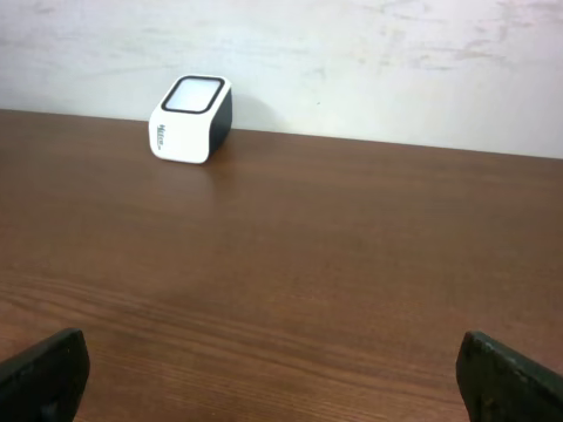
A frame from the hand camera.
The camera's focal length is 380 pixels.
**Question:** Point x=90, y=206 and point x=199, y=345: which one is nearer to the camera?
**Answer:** point x=199, y=345

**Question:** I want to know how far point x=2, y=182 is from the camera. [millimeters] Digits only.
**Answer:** 481

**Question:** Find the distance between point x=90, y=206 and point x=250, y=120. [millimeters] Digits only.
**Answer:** 296

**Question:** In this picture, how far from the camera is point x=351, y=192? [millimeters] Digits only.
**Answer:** 468

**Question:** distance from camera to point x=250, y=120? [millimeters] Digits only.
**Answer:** 628

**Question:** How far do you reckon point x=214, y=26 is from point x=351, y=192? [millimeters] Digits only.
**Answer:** 328

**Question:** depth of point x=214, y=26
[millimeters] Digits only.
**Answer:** 562

